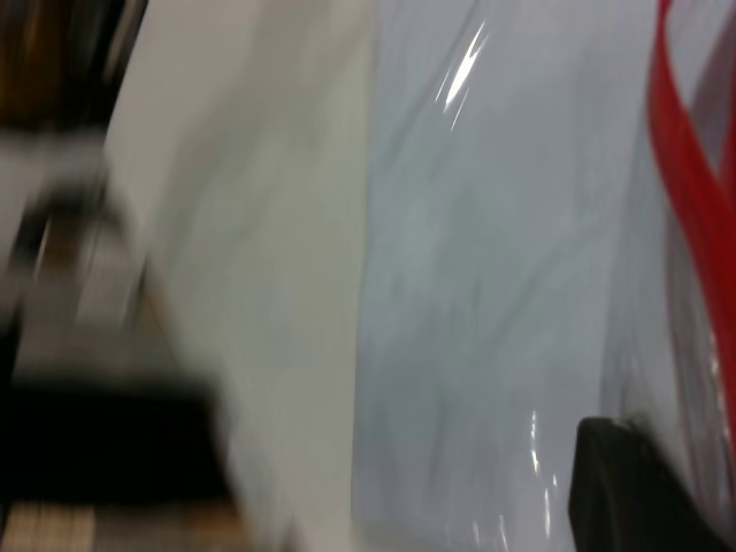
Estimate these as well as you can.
Which object, the spot at pixel column 359, row 77 or the spot at pixel column 282, row 176, has more distance to the camera? the spot at pixel column 282, row 176
Which object, the spot at pixel column 403, row 53 or the spot at pixel column 184, row 106, has more distance to the camera? the spot at pixel column 184, row 106
Based on this photo, what's the distance between the spot at pixel column 359, row 77 and the spot at pixel column 334, row 342? Roughly is fine. 12 cm
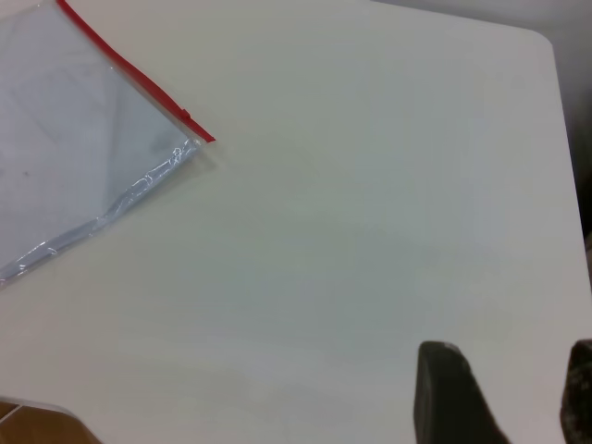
Which object, the spot at pixel column 215, row 336 or the bag located at column 75, row 157, has more distance to the camera? the bag located at column 75, row 157
Which object, the zipper located at column 130, row 75 or the spot at pixel column 263, row 302, has more distance to the camera? the zipper located at column 130, row 75
Based on this photo, what's the distance between the spot at pixel column 146, row 388 and the zipper located at column 130, row 75? Roughly is fine. 35 cm
